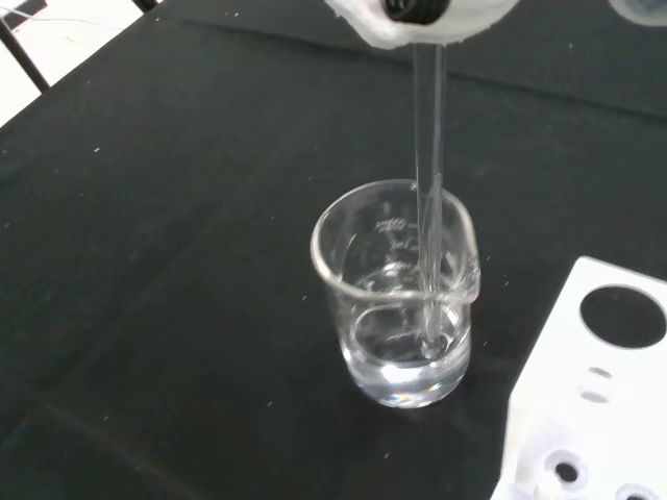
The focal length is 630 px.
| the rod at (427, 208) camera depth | 11.3 inches |
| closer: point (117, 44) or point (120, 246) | point (120, 246) |
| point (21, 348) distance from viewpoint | 15.0 inches |
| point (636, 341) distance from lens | 9.1 inches |
